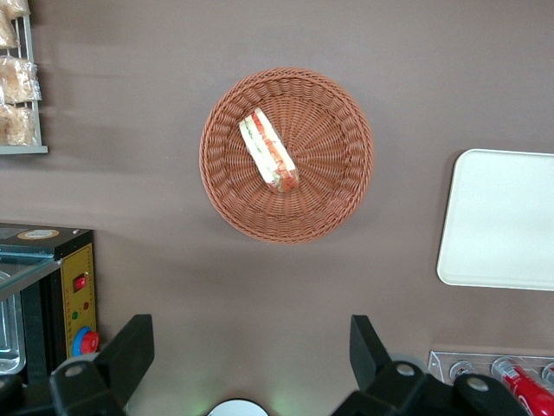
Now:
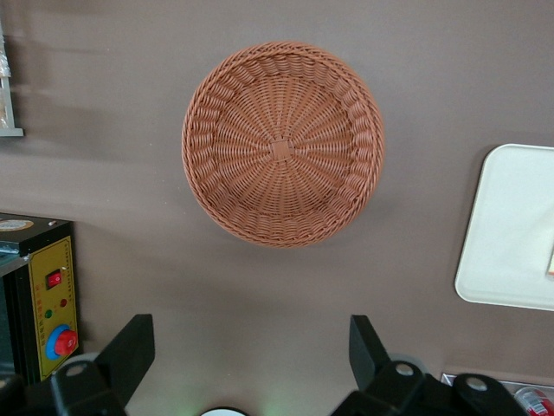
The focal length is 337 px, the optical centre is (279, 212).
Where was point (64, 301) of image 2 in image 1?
[87, 304]
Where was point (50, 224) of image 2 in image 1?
[74, 232]
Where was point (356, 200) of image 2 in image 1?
[351, 200]
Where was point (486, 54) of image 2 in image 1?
[452, 76]
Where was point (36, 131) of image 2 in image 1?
[60, 147]
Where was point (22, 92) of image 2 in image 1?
[48, 113]
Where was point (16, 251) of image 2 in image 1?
[51, 256]
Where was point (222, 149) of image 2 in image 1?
[233, 160]
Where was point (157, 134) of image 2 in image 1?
[174, 148]
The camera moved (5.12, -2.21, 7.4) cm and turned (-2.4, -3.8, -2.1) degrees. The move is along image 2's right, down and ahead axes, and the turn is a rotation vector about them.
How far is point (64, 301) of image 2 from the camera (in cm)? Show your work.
Match in image 1: (87, 304)
Lens distortion: small
With the camera's turn undone = (87, 304) rotated by (2.4, 3.8, 2.1) degrees = (114, 280)
Disparity in x = 114 − 64 = 50 px
Pixels from centre = 114 − 279 = -165 px
Depth = (focal length × move right − pixels from centre × move ahead) / disparity = (337 × 5.12 − (-165) × 7.4) / 50 = (1725.44 − (-1221)) / 50 = 2946.44 / 50 = 58.9 cm
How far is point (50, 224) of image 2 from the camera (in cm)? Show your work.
Match in image 1: (74, 232)
Lens distortion: small
With the camera's turn undone = (74, 232) rotated by (2.4, 3.8, 2.1) degrees = (103, 211)
Disparity in x = 103 − 50 = 53 px
Pixels from centre = 103 − 279 = -176 px
Depth = (focal length × move right − pixels from centre × move ahead) / disparity = (337 × 5.12 − (-176) × 7.4) / 53 = (1725.44 − (-1302.4)) / 53 = 3027.84 / 53 = 57.1 cm
